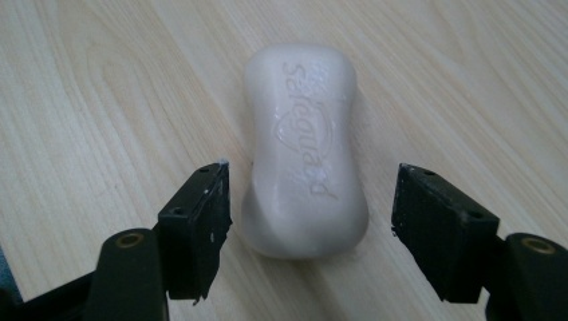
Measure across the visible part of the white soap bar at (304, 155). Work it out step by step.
True span ~ 8.6 cm
Edge pixels: (304, 44), (304, 257)
Span in the image = 257 - 44 = 213 px
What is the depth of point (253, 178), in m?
0.112
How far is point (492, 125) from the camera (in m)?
0.158
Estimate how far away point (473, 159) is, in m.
0.152
